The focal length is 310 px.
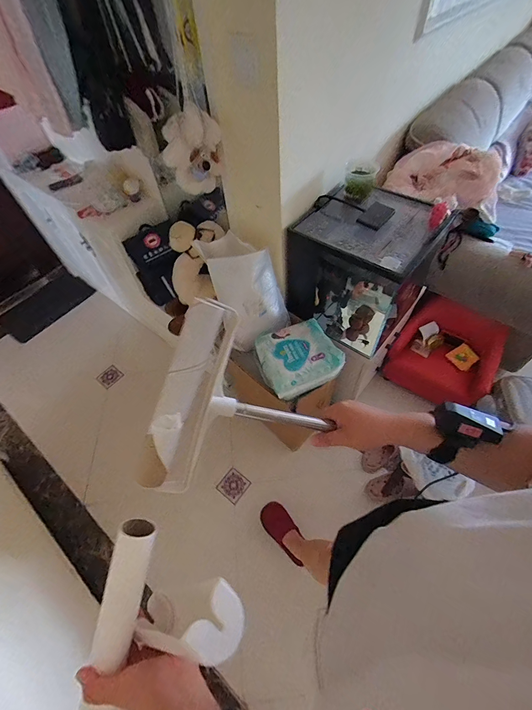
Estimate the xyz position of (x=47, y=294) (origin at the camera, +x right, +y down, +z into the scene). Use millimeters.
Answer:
(-1525, -418, 2180)

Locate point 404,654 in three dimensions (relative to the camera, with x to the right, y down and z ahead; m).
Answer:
(0.107, 0.231, 0.241)

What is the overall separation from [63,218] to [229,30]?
1.456m

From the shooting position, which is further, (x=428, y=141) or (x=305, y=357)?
(x=428, y=141)

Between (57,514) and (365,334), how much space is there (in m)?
1.548

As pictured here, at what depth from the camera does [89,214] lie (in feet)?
4.579

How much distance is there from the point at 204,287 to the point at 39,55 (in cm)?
82.9

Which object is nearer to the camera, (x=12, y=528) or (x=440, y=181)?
(x=12, y=528)

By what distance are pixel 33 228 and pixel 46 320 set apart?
66.5 centimetres

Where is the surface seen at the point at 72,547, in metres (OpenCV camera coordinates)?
(-0.800, 0.793, 1.292)

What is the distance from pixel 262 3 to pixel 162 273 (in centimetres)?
93.1

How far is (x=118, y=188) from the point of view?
4.482 feet

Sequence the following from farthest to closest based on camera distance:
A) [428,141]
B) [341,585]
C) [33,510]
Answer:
[428,141]
[33,510]
[341,585]

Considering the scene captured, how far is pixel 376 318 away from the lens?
1261 millimetres

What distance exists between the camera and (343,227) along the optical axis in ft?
3.552

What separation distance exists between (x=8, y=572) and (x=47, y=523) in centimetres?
50.4

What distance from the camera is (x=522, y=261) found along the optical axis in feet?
4.463

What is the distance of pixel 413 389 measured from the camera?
163.2 cm

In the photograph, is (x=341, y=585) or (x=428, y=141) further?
(x=428, y=141)

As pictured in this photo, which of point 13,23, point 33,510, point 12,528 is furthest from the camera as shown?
point 33,510

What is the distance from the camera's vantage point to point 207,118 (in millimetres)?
848

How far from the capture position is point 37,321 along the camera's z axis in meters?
2.156

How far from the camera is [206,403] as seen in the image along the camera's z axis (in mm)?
387
